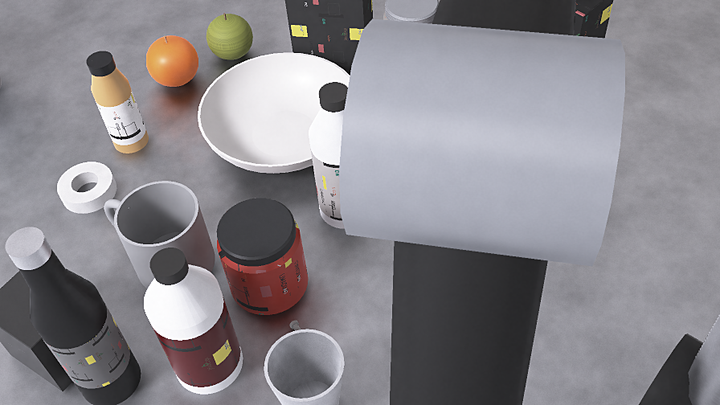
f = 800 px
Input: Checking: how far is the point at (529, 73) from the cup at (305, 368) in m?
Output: 0.552 meters.
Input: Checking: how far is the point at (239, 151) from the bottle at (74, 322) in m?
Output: 0.359 meters.
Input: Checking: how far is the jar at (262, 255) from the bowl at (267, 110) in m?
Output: 0.319 meters.
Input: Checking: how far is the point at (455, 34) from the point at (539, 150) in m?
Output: 0.056 meters.
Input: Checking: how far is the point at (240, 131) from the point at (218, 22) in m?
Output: 0.168 meters.
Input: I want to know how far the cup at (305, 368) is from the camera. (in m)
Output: 0.775 meters.
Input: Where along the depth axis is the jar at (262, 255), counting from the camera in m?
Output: 0.768 meters.
